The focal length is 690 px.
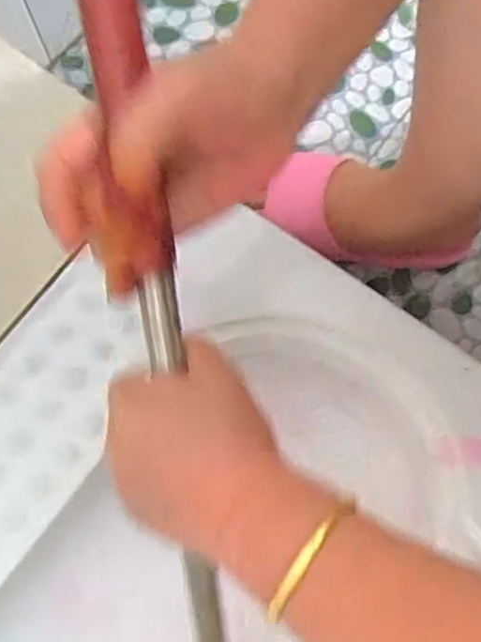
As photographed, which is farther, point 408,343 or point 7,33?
point 7,33

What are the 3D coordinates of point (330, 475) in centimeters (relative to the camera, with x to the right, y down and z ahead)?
(6.2, 10.6, 47.4)

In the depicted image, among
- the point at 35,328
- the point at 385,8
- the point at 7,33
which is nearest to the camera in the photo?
the point at 385,8

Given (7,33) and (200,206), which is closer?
(200,206)

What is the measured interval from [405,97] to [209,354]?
46.1cm

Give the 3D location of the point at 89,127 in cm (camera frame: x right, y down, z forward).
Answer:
(-6.5, -8.3, 29.8)

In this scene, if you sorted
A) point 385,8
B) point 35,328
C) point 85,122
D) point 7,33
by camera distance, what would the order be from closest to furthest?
point 85,122 < point 385,8 < point 35,328 < point 7,33

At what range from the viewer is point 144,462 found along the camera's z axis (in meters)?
0.320

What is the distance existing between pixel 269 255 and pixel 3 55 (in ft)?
0.859

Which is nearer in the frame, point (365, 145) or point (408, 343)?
point (408, 343)

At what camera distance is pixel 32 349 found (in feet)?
1.545

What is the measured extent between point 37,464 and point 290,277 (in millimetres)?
214

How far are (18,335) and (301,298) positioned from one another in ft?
0.647

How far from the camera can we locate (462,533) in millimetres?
461

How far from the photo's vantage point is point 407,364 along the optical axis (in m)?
0.485

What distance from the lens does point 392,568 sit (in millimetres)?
265

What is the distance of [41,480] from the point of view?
1.508ft

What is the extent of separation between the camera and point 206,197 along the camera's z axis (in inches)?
12.66

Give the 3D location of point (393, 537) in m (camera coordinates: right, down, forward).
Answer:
(0.062, 0.087, 0.277)

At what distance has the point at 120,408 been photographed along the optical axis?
32.9 cm

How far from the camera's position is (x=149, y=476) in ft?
1.043

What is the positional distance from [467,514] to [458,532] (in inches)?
0.52

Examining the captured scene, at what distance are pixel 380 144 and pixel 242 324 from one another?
0.288m
